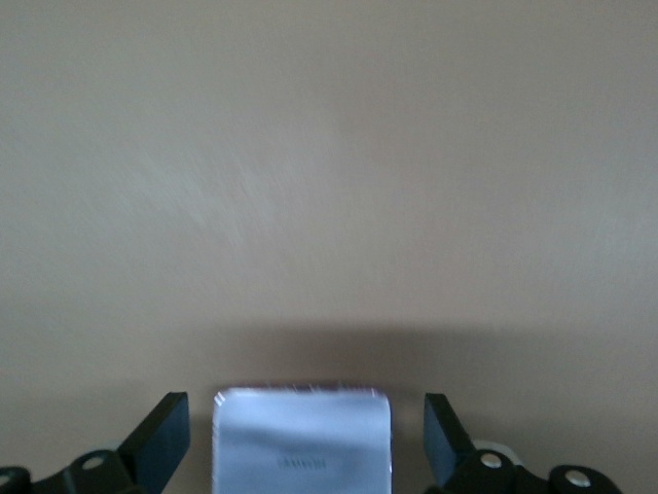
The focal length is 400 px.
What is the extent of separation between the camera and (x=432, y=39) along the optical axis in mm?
185

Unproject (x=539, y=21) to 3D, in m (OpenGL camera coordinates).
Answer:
(0.098, 0.109, -0.186)

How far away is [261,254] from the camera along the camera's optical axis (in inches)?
7.06

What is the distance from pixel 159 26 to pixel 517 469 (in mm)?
219

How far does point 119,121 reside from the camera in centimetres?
18.1

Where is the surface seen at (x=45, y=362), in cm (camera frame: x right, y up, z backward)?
(-12.8, -5.0, -17.7)

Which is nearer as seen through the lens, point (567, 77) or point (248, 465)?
point (248, 465)

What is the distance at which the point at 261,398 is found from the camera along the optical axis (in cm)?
16.2

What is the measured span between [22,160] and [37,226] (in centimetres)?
3.1

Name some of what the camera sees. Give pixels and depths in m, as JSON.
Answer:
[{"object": "phone", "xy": [302, 454], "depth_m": 0.157}]

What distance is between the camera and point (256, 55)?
0.18 metres

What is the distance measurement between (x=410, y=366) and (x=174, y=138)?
149 mm

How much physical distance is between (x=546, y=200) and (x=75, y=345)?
0.23 meters

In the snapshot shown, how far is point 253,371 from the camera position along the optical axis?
6.99 inches

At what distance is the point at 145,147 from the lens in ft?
0.59

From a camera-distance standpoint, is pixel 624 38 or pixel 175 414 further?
pixel 624 38

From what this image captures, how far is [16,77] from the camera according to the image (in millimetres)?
180
